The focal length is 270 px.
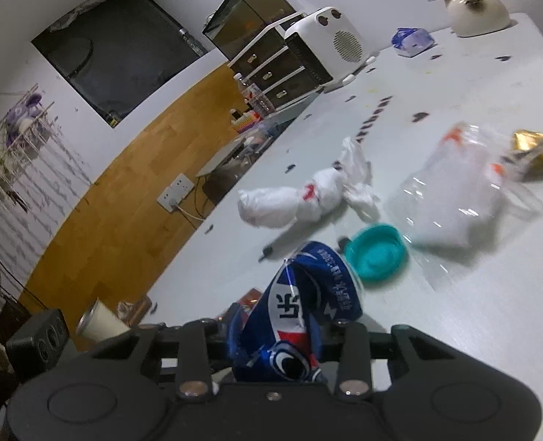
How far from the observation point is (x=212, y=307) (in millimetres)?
342

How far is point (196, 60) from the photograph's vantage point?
1.199m

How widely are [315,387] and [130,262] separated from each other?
3.976ft

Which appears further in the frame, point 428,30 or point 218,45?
point 218,45

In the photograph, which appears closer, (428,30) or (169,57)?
(428,30)

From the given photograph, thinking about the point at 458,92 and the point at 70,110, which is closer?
the point at 458,92

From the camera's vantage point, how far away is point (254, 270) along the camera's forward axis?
1.105 feet

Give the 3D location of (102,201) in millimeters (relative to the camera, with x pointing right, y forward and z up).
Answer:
(-722, 1014, 94)

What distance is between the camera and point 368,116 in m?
0.442

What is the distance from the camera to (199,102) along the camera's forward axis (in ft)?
3.966

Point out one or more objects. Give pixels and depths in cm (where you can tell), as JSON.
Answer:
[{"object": "clear wrap", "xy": [457, 203]}, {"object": "teal lid", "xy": [375, 257], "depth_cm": 21.2}, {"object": "gold wrapper", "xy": [535, 156]}, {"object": "white tied bag", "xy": [288, 203], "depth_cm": 29.9}, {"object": "blue bag", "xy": [299, 310], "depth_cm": 11.2}]

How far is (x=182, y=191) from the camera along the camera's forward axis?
1191mm

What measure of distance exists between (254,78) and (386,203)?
93.1cm

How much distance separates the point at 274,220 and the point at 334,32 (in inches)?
26.92

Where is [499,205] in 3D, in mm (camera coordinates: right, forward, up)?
(176, 158, 16)

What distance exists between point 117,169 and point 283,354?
1.190m

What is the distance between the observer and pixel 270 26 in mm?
759

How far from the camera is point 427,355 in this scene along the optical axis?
0.223 feet
